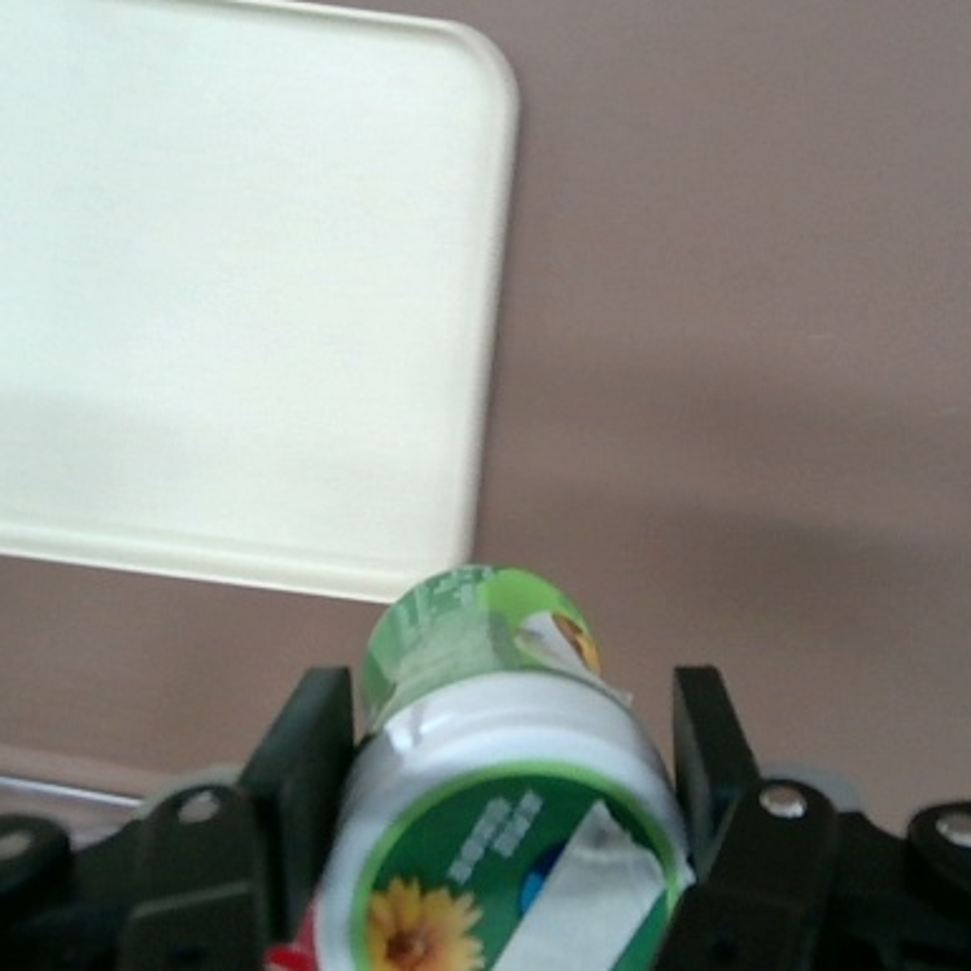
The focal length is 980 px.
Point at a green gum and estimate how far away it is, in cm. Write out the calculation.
Pixel: (488, 767)
Edges: (354, 767), (664, 767)
Size in the image = 664 - 354 = 310 px
Physical size ≈ 4.3 cm
Depth = focal length · physical size / size in the image = 980 · 4.3 / 310 = 13.6 cm
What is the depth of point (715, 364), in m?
0.450
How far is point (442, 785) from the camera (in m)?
0.128
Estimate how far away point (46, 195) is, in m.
0.431
